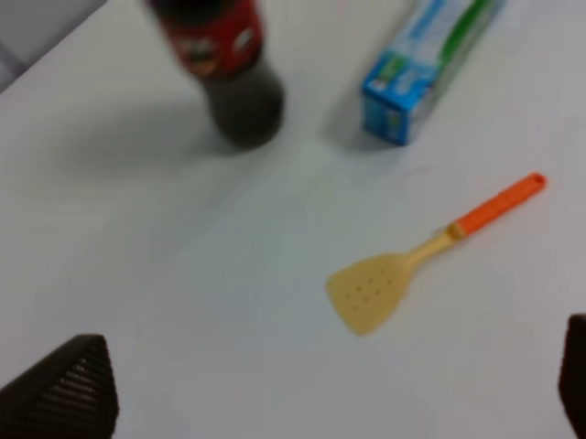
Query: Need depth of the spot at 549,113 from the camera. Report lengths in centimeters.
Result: roughly 43.4 cm
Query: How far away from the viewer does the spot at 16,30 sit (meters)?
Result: roughly 0.510 m
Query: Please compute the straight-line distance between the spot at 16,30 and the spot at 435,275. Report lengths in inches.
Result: roughly 16.7 in
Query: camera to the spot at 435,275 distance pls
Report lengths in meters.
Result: roughly 0.405 m
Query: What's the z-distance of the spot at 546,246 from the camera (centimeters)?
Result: roughly 39.8 cm
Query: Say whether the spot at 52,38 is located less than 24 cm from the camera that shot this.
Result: no
